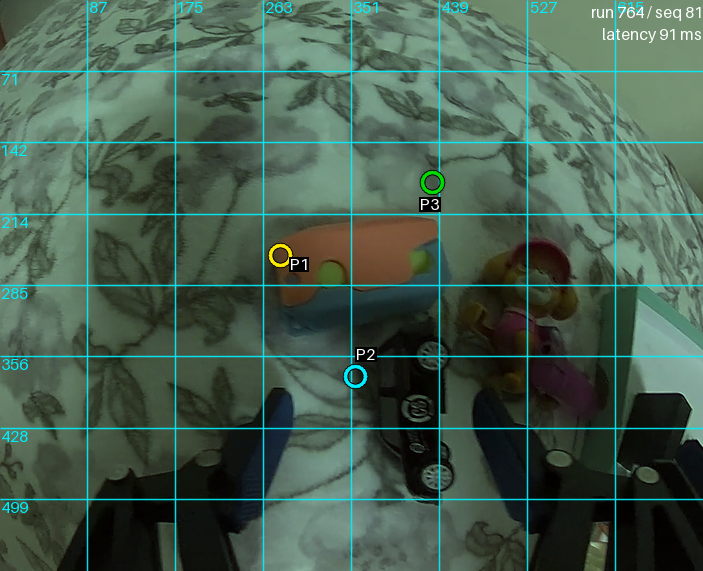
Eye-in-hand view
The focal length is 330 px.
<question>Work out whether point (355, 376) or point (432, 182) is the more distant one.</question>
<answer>point (432, 182)</answer>
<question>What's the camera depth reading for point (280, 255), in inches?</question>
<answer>4.7in</answer>
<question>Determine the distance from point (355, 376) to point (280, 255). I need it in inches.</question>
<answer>2.3in</answer>
